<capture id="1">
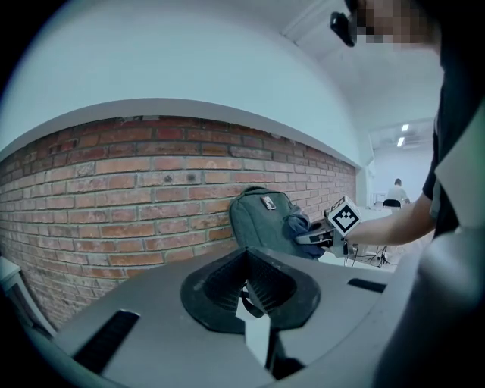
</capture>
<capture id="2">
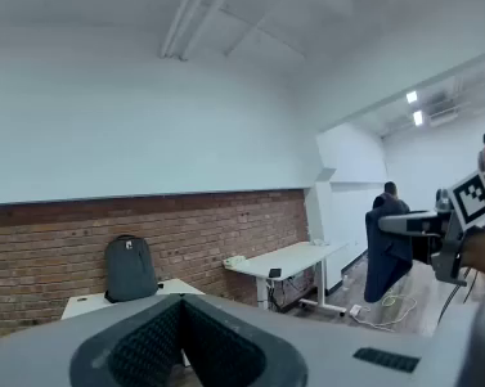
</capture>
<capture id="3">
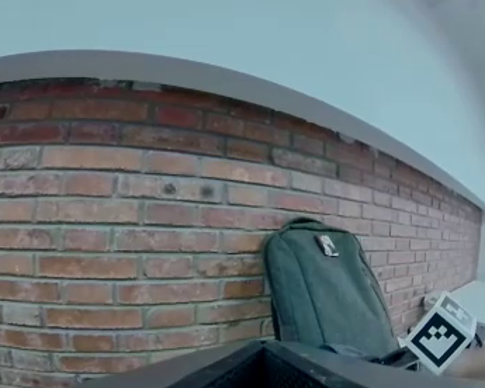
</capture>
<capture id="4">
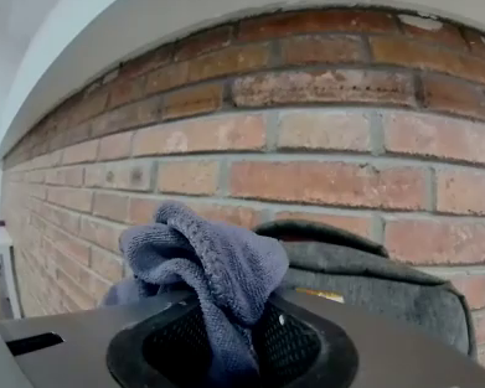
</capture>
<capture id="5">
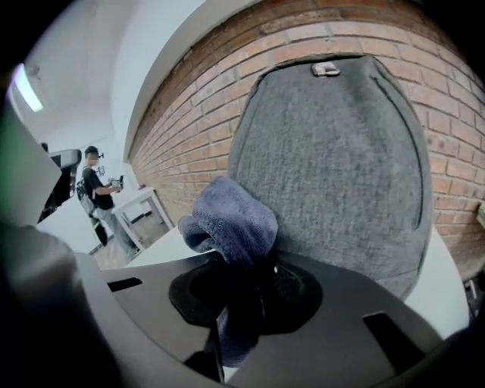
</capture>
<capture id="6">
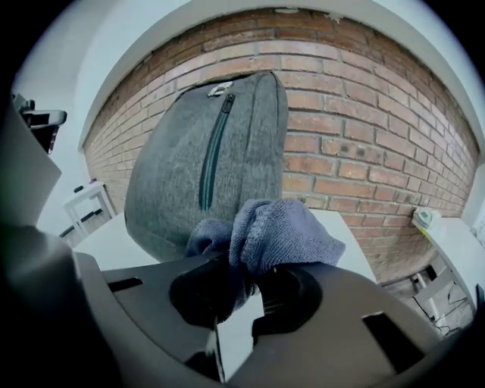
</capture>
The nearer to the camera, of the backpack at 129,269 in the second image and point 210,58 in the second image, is the backpack at 129,269 in the second image.
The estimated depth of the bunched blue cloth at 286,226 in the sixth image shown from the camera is 8 cm.
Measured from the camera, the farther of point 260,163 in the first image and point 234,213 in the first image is point 260,163 in the first image.
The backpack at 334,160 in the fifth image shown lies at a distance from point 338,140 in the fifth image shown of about 2 cm.
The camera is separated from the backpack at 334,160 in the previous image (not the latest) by 8 cm.
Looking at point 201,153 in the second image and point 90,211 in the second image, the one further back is point 201,153 in the second image.
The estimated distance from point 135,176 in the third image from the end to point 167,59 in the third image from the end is 22 cm.
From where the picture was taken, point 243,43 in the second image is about 202 cm away.
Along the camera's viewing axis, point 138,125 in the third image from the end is 30 cm out.
